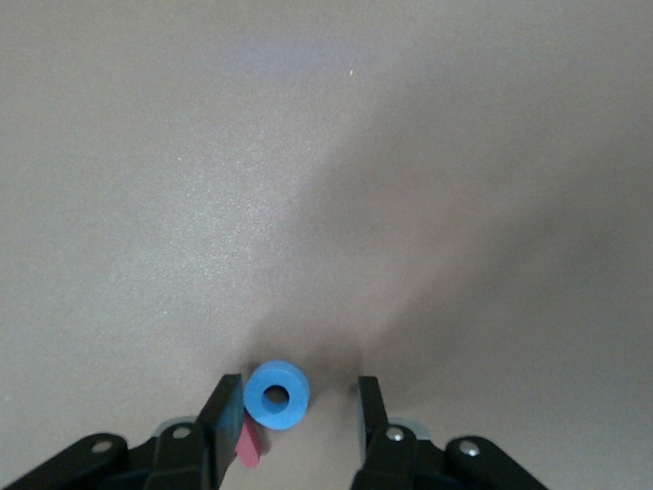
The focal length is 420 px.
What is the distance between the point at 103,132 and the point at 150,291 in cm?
6.7

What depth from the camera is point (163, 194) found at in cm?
16.6

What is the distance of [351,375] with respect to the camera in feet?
0.544

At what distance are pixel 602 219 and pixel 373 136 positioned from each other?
0.293 feet

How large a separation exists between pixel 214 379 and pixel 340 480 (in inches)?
2.65

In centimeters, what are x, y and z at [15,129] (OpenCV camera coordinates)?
(-12.7, -4.8, 17.0)

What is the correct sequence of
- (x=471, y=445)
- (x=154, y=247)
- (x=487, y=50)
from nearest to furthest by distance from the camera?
(x=471, y=445) < (x=487, y=50) < (x=154, y=247)

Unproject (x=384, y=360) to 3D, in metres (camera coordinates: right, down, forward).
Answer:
(0.023, 0.046, 0.164)

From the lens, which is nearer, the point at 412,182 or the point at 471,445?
the point at 471,445

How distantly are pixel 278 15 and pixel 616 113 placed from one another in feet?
0.419

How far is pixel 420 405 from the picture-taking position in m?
0.164

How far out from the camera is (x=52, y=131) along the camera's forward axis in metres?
0.168

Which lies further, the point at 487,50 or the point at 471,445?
the point at 487,50

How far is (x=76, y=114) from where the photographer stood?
16.7 centimetres

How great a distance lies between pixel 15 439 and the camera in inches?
7.23

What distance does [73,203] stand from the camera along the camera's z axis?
170 mm

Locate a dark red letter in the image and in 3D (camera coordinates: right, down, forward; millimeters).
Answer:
(250, 445), at (-31, 81, 166)

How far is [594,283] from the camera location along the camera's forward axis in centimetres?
15.3
